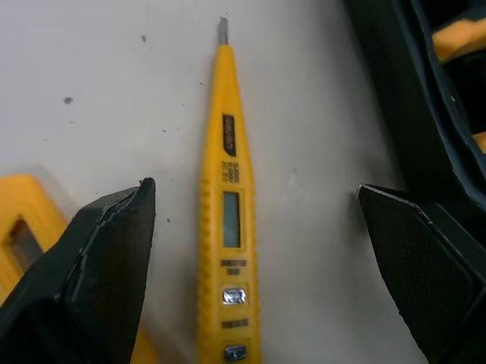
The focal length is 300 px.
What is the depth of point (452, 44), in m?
0.09
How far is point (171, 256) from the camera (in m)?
0.10
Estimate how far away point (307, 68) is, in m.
0.11
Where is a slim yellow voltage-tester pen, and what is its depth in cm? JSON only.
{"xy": [228, 220], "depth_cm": 9.0}
